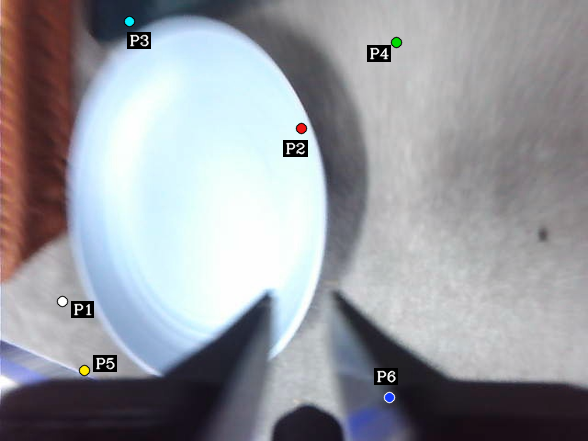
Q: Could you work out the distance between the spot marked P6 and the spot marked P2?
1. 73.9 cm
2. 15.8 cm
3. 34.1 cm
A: 2
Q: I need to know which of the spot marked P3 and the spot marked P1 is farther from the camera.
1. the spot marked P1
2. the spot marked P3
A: 1
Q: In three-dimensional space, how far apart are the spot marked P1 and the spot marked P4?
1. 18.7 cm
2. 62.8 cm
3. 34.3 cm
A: 3
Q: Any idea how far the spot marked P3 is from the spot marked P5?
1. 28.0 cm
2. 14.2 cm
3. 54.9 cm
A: 1
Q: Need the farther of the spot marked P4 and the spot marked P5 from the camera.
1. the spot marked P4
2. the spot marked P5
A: 2
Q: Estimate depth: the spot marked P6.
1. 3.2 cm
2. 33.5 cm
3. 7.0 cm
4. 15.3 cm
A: 3
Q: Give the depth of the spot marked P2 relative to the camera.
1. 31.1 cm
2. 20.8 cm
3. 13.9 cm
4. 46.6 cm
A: 2
